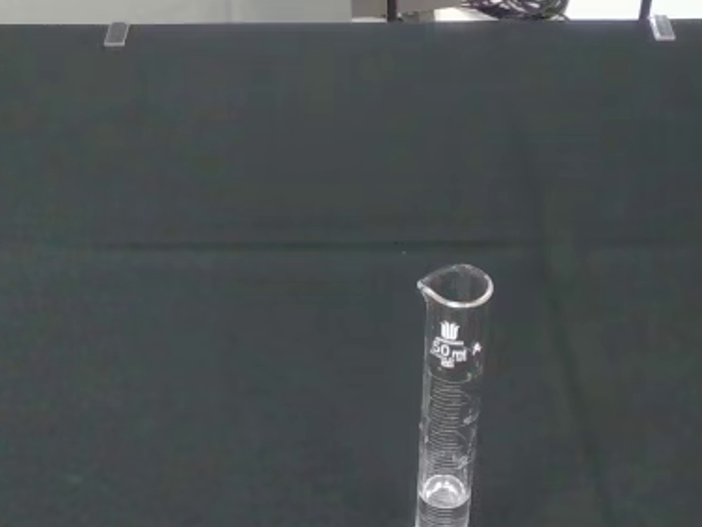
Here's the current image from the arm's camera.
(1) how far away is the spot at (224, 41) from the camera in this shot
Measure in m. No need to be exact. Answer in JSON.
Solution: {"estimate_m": 1.04}
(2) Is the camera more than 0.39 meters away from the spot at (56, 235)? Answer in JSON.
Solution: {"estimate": true}
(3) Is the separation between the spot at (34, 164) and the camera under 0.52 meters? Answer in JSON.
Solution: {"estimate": false}
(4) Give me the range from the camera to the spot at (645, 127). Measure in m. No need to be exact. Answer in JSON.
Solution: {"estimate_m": 0.92}
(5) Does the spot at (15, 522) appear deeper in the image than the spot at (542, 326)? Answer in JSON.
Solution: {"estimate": false}
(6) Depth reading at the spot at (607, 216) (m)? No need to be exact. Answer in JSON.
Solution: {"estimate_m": 0.83}
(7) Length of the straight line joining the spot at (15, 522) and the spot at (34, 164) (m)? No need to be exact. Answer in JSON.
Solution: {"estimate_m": 0.35}
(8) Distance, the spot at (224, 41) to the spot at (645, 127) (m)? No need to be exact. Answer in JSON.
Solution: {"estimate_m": 0.38}
